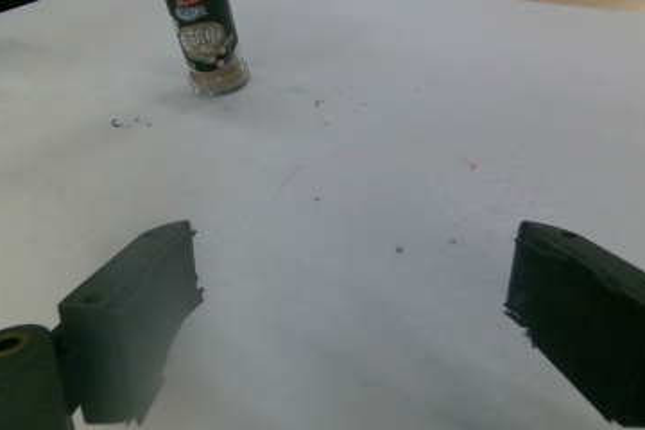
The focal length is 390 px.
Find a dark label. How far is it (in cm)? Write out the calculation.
Location: (212, 58)
Edges: (177, 39), (233, 25)
Size in pixels = sqrt((233 - 177)**2 + (39 - 25)**2) = 58 px
Actual size ~ 3.5 cm
Depth = focal length * actual size / size in pixels = 390 * 3.5 / 58 = 23.5 cm
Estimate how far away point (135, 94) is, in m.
0.276
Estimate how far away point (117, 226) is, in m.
0.182
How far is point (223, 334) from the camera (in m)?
0.138
